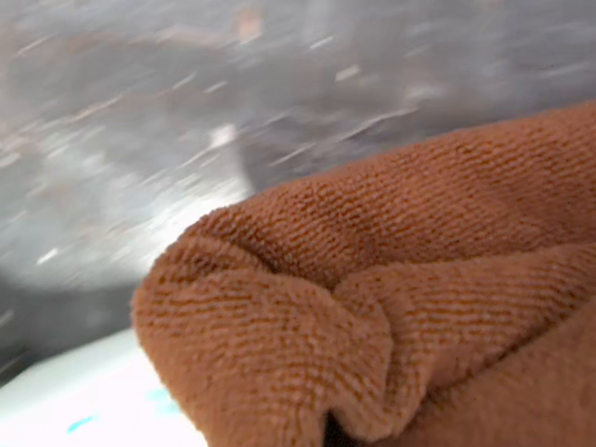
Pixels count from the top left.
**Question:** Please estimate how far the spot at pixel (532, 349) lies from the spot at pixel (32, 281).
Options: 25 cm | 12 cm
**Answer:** 12 cm

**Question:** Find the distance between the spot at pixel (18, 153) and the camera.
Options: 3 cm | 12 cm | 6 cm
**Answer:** 12 cm

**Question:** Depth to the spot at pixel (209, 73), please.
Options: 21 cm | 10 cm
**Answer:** 10 cm

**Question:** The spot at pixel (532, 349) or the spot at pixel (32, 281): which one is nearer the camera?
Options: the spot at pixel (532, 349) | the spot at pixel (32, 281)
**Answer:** the spot at pixel (532, 349)

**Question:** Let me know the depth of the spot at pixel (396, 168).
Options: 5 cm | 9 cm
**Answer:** 9 cm

